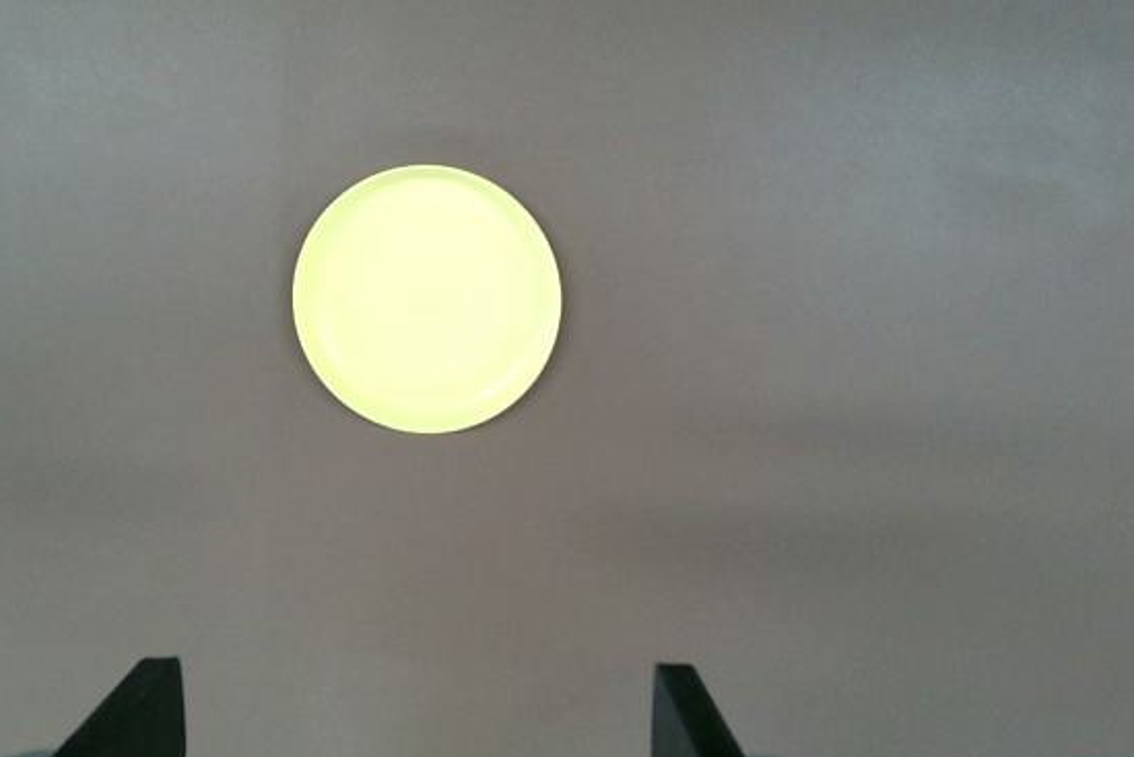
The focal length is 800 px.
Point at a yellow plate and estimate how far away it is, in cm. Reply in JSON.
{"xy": [425, 298], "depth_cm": 56.1}
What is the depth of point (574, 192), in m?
0.548
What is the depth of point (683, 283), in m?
0.560
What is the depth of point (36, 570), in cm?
61.3
